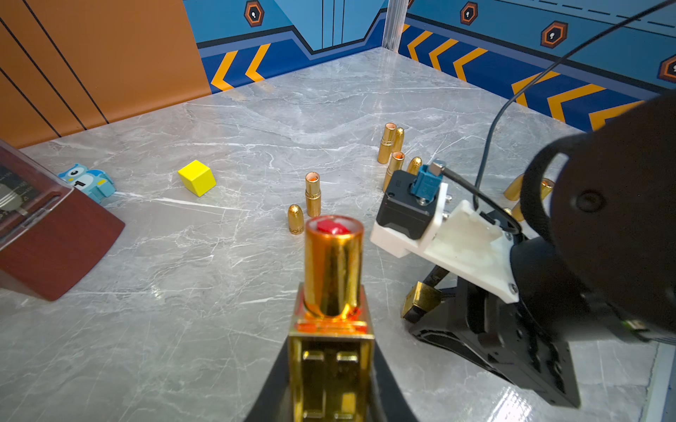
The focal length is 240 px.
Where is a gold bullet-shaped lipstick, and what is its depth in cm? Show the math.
Location: (388, 135)
Edges: (382, 163), (391, 123)
Size in pixels = sqrt((391 - 382)^2 + (163 - 123)^2) = 41 px
Real size ≈ 5.9 cm
Distance = focal length * real size / size in pixels = 240 * 5.9 / 41 = 34.5 cm
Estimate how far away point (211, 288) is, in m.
0.24
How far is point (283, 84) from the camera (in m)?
0.55
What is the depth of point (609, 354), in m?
0.22
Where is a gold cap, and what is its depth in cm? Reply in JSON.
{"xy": [296, 222], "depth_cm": 27.7}
